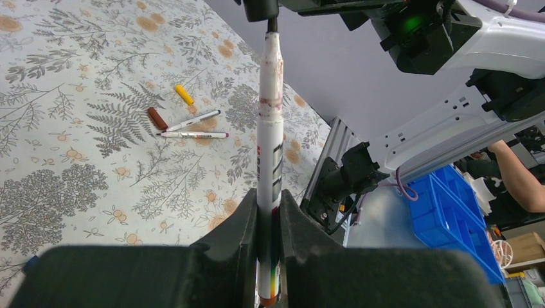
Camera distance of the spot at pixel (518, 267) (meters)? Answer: ~3.226 m.
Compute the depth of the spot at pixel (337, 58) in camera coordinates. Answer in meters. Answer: ~0.764 m.
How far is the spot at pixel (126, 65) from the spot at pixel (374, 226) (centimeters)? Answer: ~63.9 cm.
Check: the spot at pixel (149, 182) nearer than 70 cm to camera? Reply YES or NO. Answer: YES.
